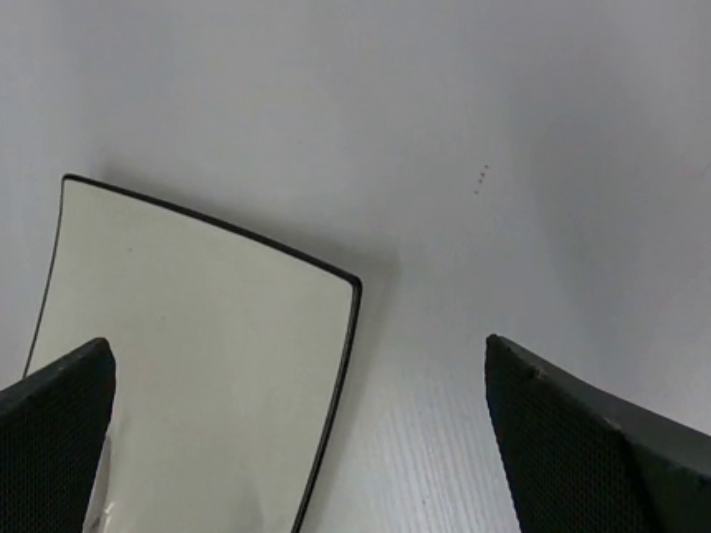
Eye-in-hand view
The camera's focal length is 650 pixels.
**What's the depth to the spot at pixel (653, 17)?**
about 27 centimetres

